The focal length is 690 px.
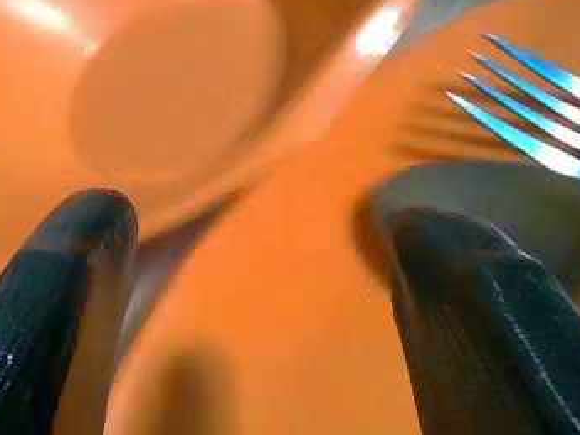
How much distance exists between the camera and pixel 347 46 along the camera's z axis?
146mm

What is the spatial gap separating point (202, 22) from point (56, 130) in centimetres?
6.6

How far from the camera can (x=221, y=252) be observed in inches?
7.22

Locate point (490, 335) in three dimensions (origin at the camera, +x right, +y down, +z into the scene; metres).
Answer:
(0.020, 0.012, 0.073)

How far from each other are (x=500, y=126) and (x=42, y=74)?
0.16 meters

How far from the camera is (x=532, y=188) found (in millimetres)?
165

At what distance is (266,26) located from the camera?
233 mm

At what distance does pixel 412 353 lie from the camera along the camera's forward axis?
0.10 meters

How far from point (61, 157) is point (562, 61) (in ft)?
0.51

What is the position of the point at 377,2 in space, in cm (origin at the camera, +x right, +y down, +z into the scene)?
(1.9, -4.8, 15.3)

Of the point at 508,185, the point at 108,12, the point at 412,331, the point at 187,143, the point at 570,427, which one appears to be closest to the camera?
the point at 570,427

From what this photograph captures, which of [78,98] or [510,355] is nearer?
[510,355]

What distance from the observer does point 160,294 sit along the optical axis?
18.2 centimetres

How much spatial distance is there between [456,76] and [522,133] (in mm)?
24

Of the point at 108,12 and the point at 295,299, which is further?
the point at 108,12

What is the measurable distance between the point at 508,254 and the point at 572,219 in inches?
3.35

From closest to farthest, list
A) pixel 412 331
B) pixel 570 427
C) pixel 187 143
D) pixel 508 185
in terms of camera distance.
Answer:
pixel 570 427, pixel 412 331, pixel 508 185, pixel 187 143

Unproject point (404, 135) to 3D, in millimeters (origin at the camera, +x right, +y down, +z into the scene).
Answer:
(29, -21, 181)

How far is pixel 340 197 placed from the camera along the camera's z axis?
0.18 meters

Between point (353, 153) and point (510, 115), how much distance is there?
1.54 inches

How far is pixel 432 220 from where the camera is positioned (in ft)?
0.32

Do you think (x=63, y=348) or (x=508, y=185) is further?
(x=508, y=185)

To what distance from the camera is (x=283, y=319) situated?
0.17 meters
